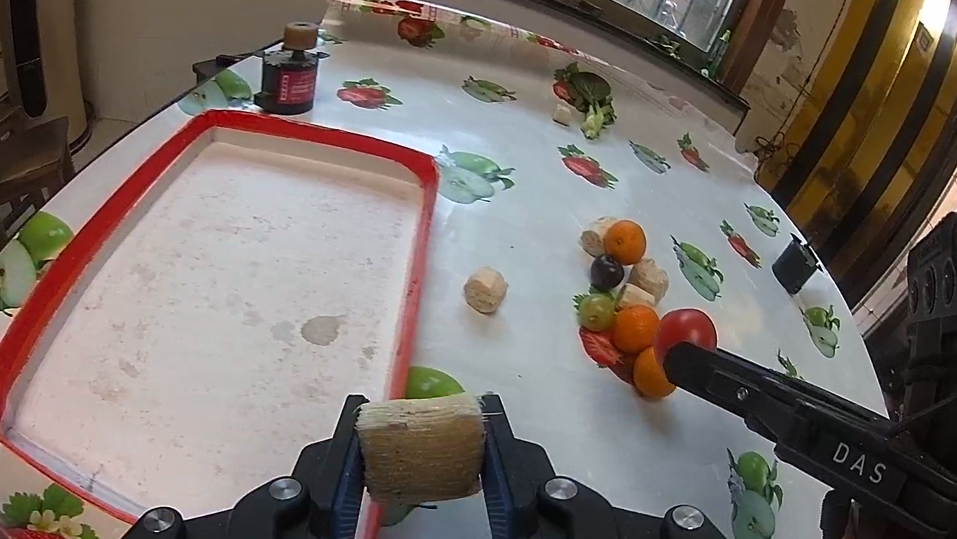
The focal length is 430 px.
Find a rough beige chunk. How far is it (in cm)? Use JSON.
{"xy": [486, 285], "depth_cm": 25.6}
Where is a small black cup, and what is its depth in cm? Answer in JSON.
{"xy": [788, 266], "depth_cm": 43.3}
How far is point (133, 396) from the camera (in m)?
0.17
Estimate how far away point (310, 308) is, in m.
0.24
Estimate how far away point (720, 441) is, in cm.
24.5
